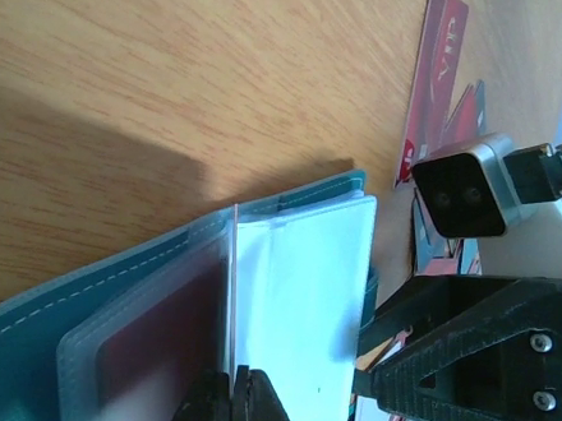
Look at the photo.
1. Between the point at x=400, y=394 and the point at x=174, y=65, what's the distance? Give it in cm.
13.7
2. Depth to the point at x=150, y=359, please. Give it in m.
0.104
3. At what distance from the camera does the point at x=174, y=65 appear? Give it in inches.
4.3
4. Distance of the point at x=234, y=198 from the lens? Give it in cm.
14.0
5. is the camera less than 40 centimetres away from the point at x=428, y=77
Yes.
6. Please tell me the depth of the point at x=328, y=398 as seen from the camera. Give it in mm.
185
